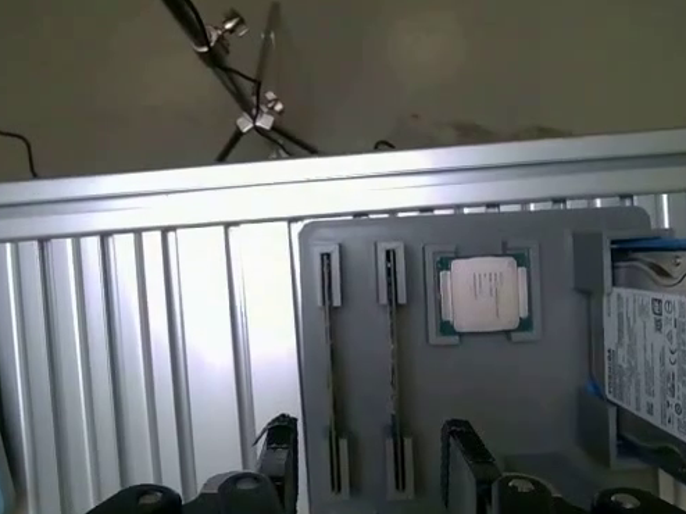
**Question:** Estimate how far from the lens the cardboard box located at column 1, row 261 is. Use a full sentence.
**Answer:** This image doesn't seem to have a cardboard box in it.

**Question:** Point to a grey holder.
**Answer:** column 525, row 386

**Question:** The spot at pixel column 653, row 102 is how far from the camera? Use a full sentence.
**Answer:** Relative to the camera, the spot at pixel column 653, row 102 sits at a depth of 118.4 centimetres.

